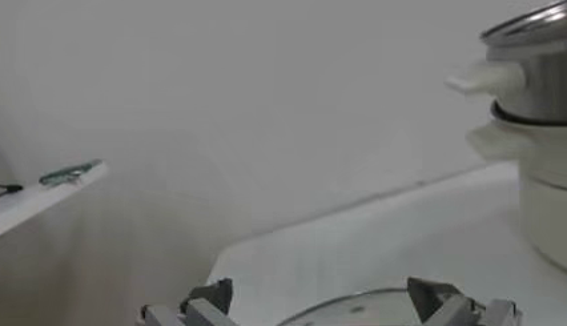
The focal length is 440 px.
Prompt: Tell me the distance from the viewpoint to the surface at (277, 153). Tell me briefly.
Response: It's about 728mm away.

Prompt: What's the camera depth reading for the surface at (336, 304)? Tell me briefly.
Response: About 462mm.

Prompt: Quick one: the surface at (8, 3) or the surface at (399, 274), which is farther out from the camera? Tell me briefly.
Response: Probably the surface at (8, 3).

